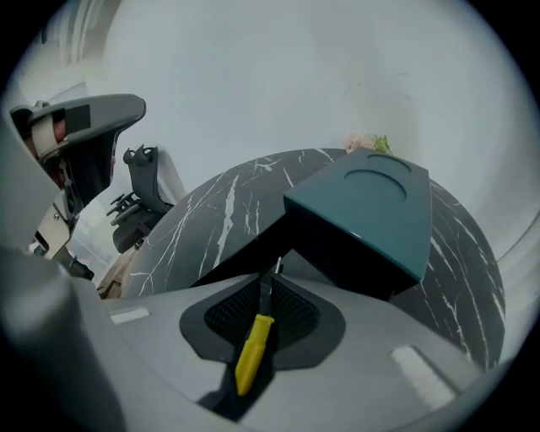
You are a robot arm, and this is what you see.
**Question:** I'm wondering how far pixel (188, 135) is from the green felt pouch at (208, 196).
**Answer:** I don't see a green felt pouch.

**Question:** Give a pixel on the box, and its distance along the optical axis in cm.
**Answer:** (370, 212), 10.6 centimeters

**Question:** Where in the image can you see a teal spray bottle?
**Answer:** I can't spot any teal spray bottle.

